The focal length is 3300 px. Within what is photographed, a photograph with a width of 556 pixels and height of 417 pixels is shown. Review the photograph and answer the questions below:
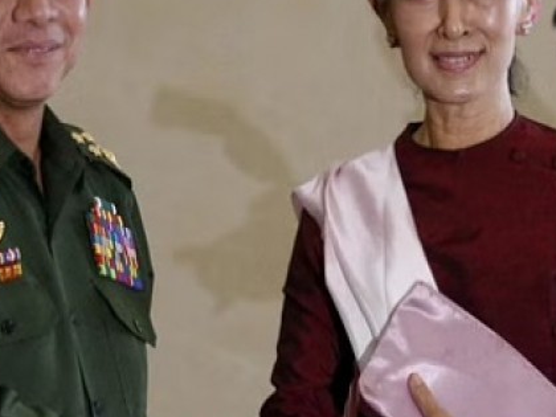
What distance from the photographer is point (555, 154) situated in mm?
3708

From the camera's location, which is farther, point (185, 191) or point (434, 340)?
point (185, 191)

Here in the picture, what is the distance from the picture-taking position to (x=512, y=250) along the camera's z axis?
11.9ft

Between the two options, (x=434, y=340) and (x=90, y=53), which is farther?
(x=90, y=53)

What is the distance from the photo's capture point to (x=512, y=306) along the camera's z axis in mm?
3636

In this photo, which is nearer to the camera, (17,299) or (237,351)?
(17,299)

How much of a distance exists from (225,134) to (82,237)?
5.94 feet

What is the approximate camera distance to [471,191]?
146 inches

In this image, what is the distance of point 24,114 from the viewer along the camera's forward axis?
12.6 feet

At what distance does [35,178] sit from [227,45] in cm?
187

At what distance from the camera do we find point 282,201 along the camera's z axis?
5.62 meters

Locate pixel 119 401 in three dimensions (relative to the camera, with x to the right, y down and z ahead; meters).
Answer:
(-0.18, 0.22, 3.79)

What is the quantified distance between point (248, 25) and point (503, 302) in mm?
2102

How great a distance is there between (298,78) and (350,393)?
1839mm

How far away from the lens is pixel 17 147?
12.5 ft

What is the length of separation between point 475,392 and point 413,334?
0.31ft

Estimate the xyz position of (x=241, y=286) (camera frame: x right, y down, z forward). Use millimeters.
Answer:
(-62, 134, 5640)

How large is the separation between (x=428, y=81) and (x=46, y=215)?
0.47 m

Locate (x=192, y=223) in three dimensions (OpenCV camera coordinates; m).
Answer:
(-0.14, 0.02, 5.58)

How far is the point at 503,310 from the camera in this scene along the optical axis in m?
3.64

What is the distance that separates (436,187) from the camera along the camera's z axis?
3.74 metres
